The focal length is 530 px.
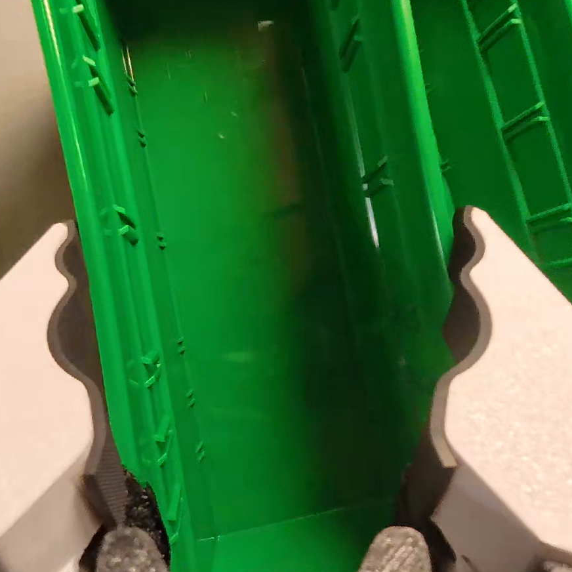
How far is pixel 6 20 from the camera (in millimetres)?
256

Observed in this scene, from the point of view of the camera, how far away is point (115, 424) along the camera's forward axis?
0.12 m

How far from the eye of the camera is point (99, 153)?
13.8cm

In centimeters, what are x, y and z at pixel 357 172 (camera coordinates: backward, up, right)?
(-18.5, 4.1, 2.4)

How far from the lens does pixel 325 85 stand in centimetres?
20.0

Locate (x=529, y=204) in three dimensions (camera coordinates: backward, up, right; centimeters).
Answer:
(-24.7, 3.9, 11.1)

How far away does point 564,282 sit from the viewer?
0.24m

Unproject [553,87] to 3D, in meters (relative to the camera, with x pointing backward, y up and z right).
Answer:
(-0.226, 0.086, 0.113)

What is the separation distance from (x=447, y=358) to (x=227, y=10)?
16.9cm

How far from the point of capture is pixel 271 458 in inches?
8.30

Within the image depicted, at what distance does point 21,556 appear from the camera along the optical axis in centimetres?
6.3

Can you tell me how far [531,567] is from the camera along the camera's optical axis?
6.3 cm

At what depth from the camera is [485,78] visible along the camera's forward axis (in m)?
0.25
